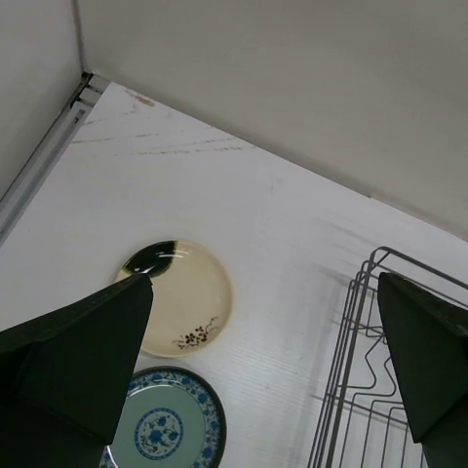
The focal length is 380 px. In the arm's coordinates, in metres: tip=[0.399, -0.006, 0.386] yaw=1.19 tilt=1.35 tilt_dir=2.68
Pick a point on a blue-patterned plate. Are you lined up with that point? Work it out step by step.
Blue-patterned plate: at (173, 423)
Where the gripper would land if lowered vertically: (166, 374)
Error right in the image ≈ 0.015 m
Error up in the image ≈ -0.053 m
Image right, in the arm's axes = (cos(yaw), sin(yaw)) = (cos(1.19), sin(1.19)) = (0.372, 0.928)
Image up, in the arm's axes = (-sin(yaw), cos(yaw)) = (-0.928, 0.372)
Move = error right * image right + error up * image up = 0.015 * (0.372, 0.928) + (-0.053) * (-0.928, 0.372) = (0.055, -0.006) m
New position = tip + move = (0.399, -0.006) + (0.055, -0.006) = (0.454, -0.012) m
Length of the move = sqrt(0.055^2 + (-0.006)^2) = 0.055 m
Lined up (within 0.02 m)? 0.055 >= 0.02, so no
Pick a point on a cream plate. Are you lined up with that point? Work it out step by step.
Cream plate: at (192, 301)
Where the gripper would land if lowered vertically: (166, 374)
Error right in the image ≈ 0.023 m
Error up in the image ≈ 0.092 m
Image right, in the arm's axes = (cos(yaw), sin(yaw)) = (cos(1.19), sin(1.19)) = (0.372, 0.928)
Image up, in the arm's axes = (-sin(yaw), cos(yaw)) = (-0.928, 0.372)
Move = error right * image right + error up * image up = 0.023 * (0.372, 0.928) + 0.092 * (-0.928, 0.372) = (-0.077, 0.056) m
New position = tip + move = (0.399, -0.006) + (-0.077, 0.056) = (0.322, 0.050) m
Length of the move = sqrt((-0.077)^2 + 0.056^2) = 0.095 m
Lined up (within 0.02 m)? 0.095 >= 0.02, so no
